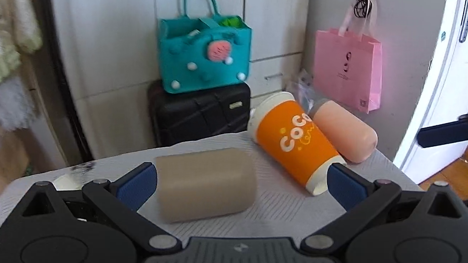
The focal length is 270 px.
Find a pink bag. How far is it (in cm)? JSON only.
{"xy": [347, 65], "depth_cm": 94.7}
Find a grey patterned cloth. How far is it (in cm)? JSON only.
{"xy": [284, 210], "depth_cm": 31.1}
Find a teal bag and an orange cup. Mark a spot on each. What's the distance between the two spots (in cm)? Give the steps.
Teal bag: at (201, 52), depth: about 80.0 cm
Orange cup: at (278, 124), depth: about 35.4 cm
Difference in the image plane: about 24.8 cm
Depth difference = 80.0 - 35.4 = 44.6 cm
Total distance = sqrt(difference in the image plane^2 + depth difference^2) = sqrt(24.8^2 + 44.6^2) = 51.0 cm
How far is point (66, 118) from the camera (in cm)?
106.4
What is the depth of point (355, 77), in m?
0.92
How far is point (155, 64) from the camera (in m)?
0.95
